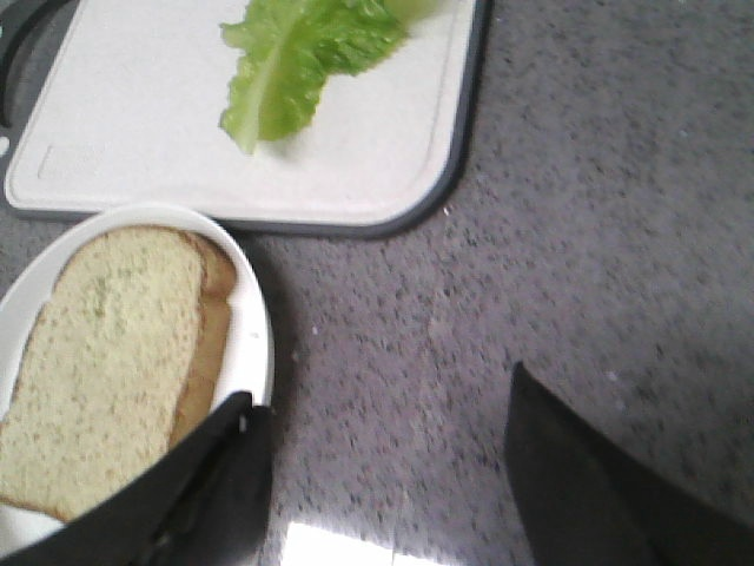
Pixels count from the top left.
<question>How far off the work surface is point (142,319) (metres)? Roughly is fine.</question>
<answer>0.02 metres.</answer>
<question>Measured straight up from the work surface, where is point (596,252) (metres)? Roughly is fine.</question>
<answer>0.00 metres.</answer>
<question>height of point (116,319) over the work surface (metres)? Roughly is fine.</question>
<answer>0.02 metres.</answer>
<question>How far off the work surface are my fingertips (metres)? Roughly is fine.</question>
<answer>0.12 metres.</answer>
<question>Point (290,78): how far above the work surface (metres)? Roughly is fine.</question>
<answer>0.02 metres.</answer>
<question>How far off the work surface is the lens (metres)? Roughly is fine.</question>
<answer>0.23 metres.</answer>
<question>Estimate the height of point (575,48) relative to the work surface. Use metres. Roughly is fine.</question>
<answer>0.00 metres.</answer>
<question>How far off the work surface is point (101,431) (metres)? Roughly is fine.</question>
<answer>0.02 metres.</answer>
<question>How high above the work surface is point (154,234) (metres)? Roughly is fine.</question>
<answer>0.02 metres.</answer>
